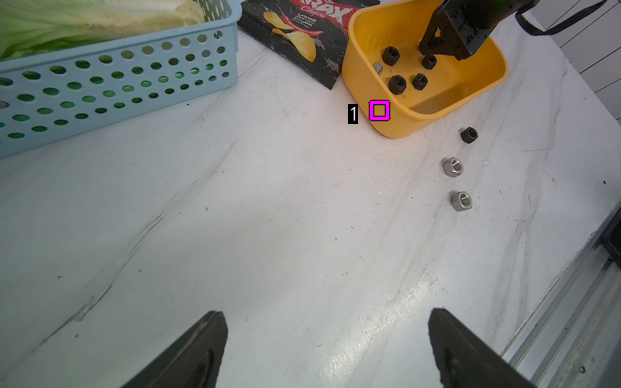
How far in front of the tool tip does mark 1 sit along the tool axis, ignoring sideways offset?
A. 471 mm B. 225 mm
B
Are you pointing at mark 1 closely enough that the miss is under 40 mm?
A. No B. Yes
A
